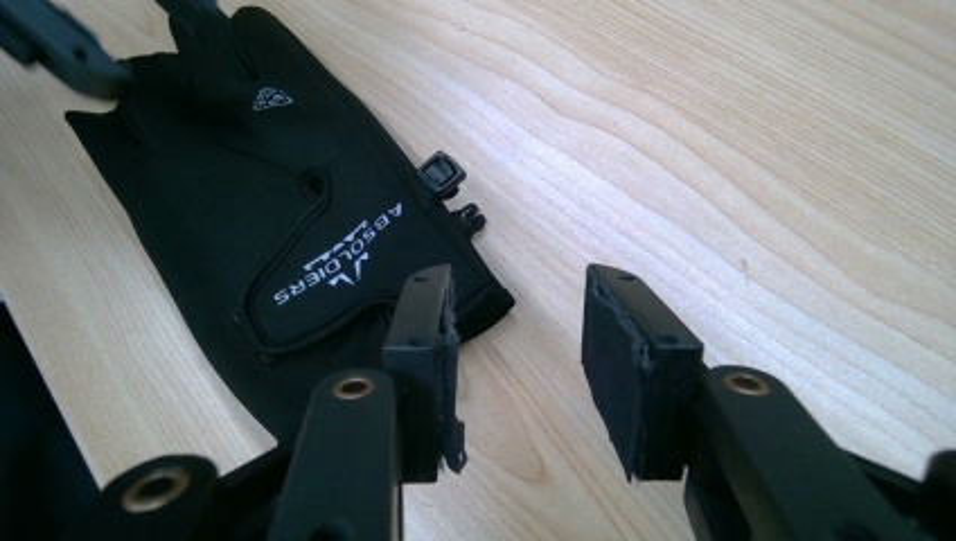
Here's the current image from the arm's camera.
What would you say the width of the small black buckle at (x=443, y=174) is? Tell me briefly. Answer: The estimated width of the small black buckle at (x=443, y=174) is 1.5 cm.
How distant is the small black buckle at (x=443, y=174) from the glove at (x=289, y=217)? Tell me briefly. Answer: The distance from the glove at (x=289, y=217) to the small black buckle at (x=443, y=174) is 5.6 cm.
